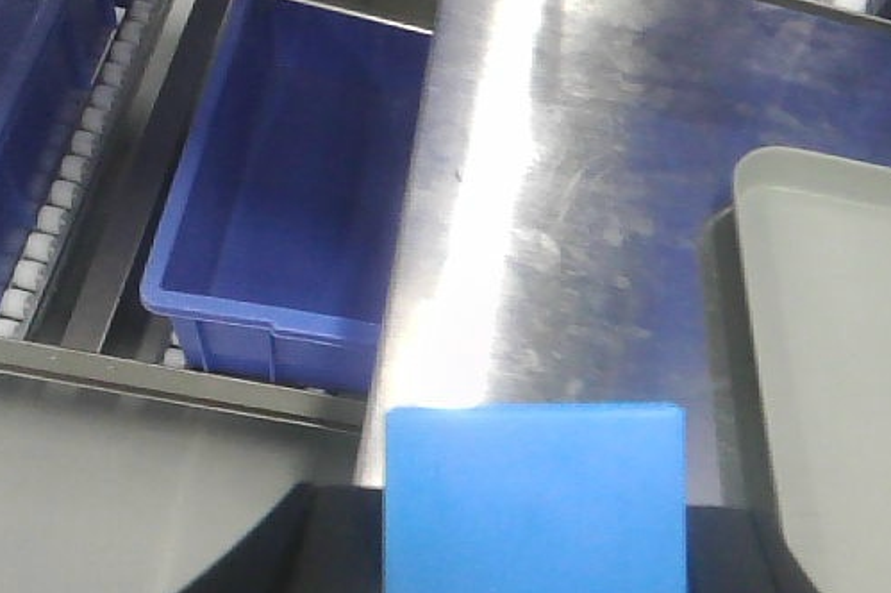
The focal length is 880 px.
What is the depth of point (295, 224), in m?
1.02
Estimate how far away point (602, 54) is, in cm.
44.5
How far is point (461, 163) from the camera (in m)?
0.38
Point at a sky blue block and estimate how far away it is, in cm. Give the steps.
Position in the image: (538, 534)
Edge pixels: (387, 562), (685, 558)
Apparent size = √((685 − 387)² + (562 − 558)²) = 298 px
Real size ≈ 3.3 cm
Distance from the camera = focal length × real size / apparent size = 880 × 3.3 / 298 = 9.7 cm
